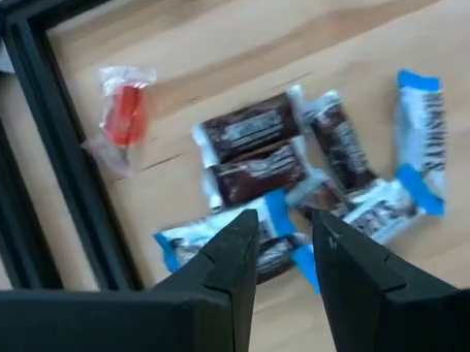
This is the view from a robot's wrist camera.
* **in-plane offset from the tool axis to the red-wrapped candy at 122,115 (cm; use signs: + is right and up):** [-10.7, 1.1]
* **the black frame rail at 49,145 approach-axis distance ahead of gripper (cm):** 11.8
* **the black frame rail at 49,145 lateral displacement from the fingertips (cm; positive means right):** -15.1
